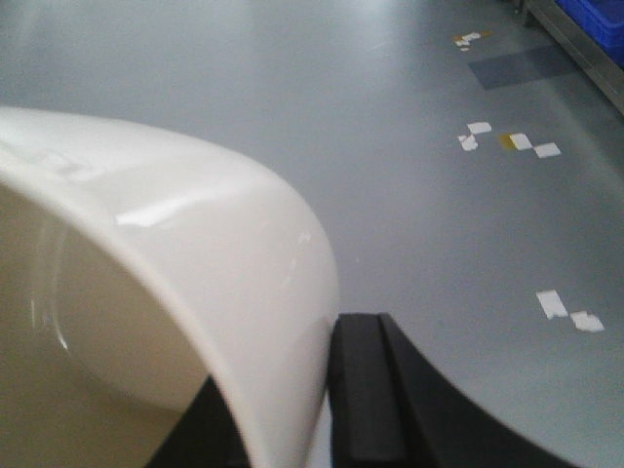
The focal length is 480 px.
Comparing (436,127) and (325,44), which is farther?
(325,44)

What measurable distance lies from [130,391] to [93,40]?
7.967 ft

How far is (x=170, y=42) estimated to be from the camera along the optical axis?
211.5 centimetres

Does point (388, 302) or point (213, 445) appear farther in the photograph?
point (388, 302)

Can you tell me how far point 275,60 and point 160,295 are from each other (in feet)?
6.341

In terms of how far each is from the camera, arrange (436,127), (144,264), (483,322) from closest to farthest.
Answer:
(144,264) → (483,322) → (436,127)

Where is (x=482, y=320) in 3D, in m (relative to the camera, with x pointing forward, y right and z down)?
(1.135, 0.398, 0.238)

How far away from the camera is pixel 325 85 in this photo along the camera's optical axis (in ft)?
5.751

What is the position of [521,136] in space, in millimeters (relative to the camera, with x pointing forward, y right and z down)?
(1440, 619, -243)

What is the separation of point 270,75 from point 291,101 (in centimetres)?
19.1

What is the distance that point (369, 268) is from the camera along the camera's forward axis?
4.167ft

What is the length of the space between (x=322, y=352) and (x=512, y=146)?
4.804 ft

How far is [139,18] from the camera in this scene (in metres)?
2.295

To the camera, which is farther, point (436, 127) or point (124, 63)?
point (124, 63)

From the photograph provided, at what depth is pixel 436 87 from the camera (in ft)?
5.362

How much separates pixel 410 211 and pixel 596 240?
1.490 feet

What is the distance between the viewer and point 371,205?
1.391 metres

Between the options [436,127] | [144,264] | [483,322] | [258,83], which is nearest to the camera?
[144,264]

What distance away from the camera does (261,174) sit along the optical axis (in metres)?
0.122

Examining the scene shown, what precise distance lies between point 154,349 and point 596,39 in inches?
60.91

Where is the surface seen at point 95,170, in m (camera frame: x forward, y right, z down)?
(0.085, -0.038, -0.008)

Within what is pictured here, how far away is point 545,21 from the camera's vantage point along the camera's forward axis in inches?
62.97

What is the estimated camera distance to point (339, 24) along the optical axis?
1.966 m
